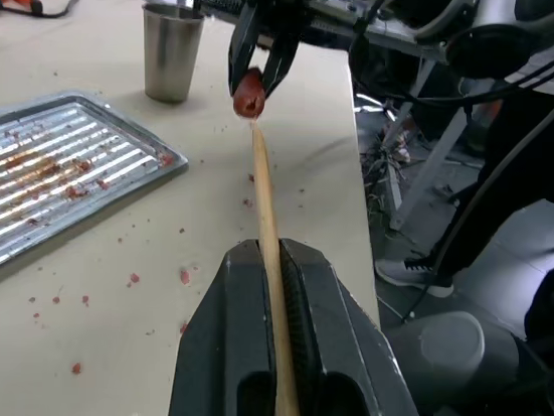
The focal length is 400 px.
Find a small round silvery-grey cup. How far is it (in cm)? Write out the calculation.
Pixel: (170, 51)
Endpoints: (164, 102), (174, 5)
Size in pixels = √((174 - 164)² + (102 - 5)²) = 98 px
Physical size ≈ 9.9 cm
Distance = focal length × physical size / size in pixels = 400 × 9.9 / 98 = 40.4 cm
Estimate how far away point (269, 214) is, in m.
0.108
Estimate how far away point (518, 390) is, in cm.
33.9
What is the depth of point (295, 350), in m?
0.071
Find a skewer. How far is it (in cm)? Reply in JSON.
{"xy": [264, 212], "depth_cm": 10.9}
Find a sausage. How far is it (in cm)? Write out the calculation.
Pixel: (248, 97)
Endpoints: (232, 95), (264, 92)
Size in pixels = √((264 - 232)² + (95 - 92)²) = 32 px
Physical size ≈ 2.0 cm
Distance = focal length × physical size / size in pixels = 400 × 2.0 / 32 = 25.0 cm
